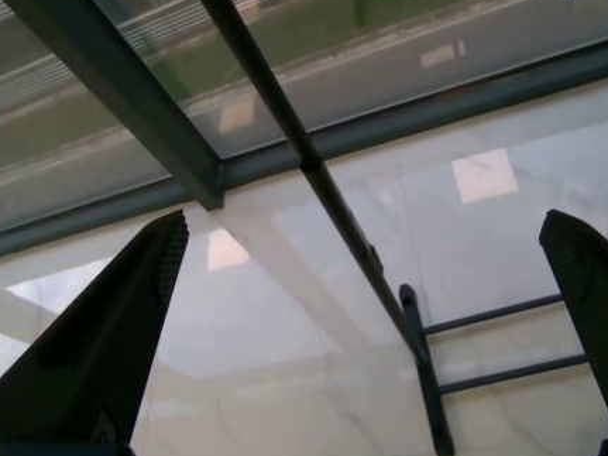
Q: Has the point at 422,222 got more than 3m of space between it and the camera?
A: no
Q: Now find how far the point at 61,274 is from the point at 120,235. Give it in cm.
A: 26.0cm
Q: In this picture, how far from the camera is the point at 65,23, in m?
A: 1.062m
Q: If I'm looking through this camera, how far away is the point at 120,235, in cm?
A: 164.7cm
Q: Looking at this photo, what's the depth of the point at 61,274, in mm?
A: 1669mm
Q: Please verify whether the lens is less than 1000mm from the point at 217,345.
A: no
